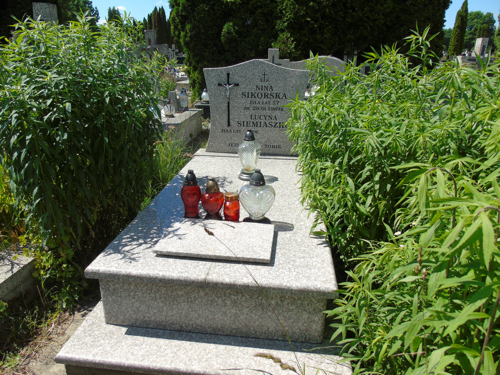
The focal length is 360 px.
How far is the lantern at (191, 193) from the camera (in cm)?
180.8
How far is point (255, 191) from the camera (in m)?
1.717
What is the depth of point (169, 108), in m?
4.849
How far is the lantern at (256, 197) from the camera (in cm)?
177.3
